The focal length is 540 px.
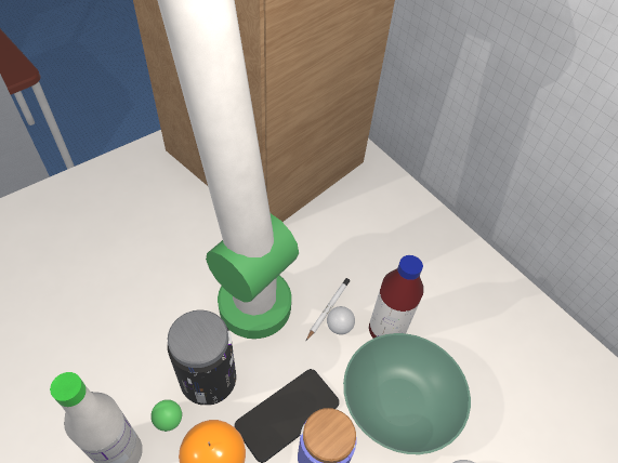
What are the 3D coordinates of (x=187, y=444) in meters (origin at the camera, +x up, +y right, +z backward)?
(-0.260, -0.149, -0.643)

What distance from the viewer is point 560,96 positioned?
2.473ft

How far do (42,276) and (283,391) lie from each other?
0.436 meters

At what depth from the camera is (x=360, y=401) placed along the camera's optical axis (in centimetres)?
74.8

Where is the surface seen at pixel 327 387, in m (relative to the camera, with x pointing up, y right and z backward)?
(-0.223, 0.026, -0.762)

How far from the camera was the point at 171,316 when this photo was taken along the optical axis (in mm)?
827

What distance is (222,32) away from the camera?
0.485 metres

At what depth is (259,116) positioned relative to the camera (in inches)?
29.10

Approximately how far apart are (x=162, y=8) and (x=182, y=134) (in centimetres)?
48.9

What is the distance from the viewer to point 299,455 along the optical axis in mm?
670

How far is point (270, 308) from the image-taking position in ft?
2.636

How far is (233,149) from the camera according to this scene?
0.568 meters

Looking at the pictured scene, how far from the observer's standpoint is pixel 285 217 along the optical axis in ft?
3.125

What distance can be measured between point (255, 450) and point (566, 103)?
622mm

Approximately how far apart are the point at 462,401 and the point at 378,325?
0.154 m

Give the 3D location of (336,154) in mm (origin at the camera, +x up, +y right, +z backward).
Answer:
(133, 46, -952)
